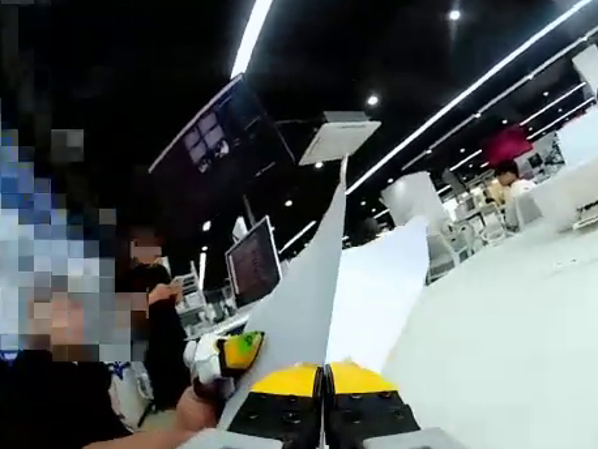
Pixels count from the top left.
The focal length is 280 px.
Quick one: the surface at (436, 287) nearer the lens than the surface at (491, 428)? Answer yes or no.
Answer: no
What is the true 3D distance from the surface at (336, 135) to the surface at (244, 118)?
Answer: It comes to 2660 millimetres.
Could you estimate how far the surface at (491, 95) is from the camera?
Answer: Close to 3689 millimetres.
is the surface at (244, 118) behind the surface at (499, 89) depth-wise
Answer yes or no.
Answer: no
